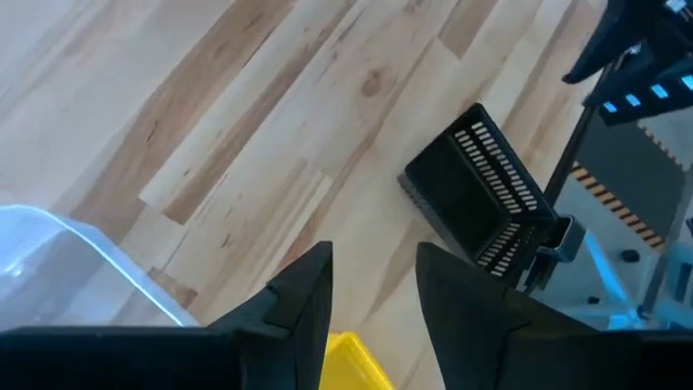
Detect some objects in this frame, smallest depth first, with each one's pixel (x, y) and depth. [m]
1. clear plastic bin: [54, 270], 0.277 m
2. black plastic basket: [471, 185], 0.401 m

